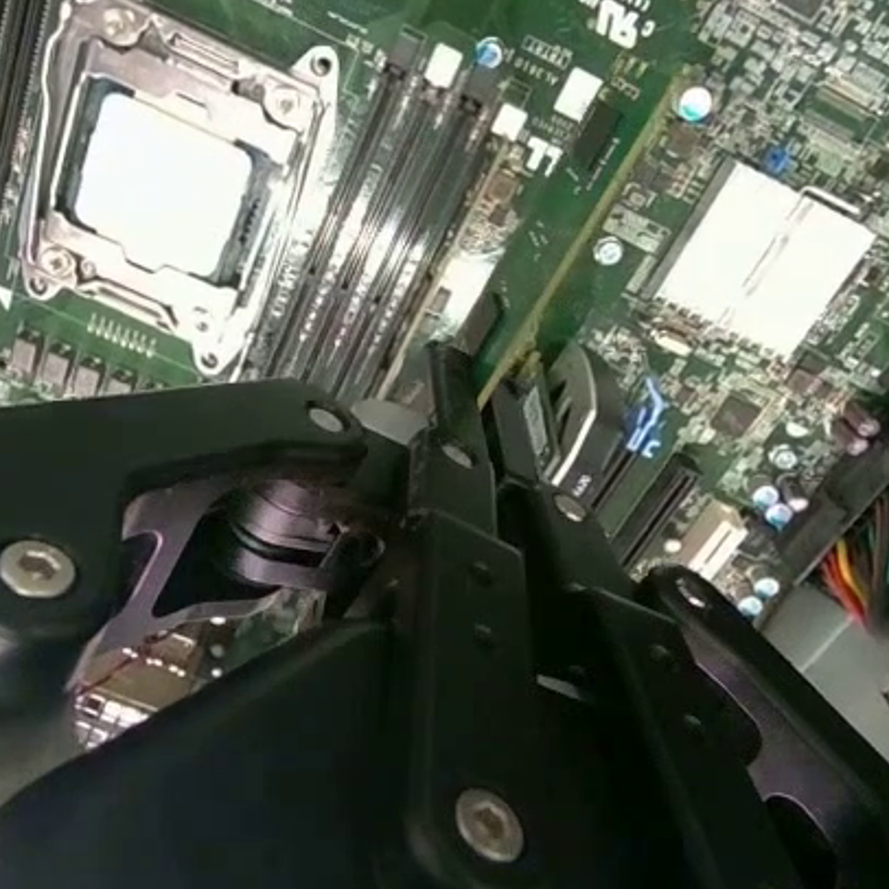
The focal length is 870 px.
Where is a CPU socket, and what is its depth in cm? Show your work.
Position in the image: (180, 147)
Endpoints: (97, 301), (218, 41)
Apparent size = sqrt((218 - 97)^2 + (301 - 41)^2) = 287 px
True size: about 8.3 cm
Depth = focal length * true size / apparent size = 870 * 8.3 / 287 = 25.2 cm
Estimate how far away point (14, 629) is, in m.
0.07
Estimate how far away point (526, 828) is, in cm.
6.5
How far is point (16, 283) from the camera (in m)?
0.27
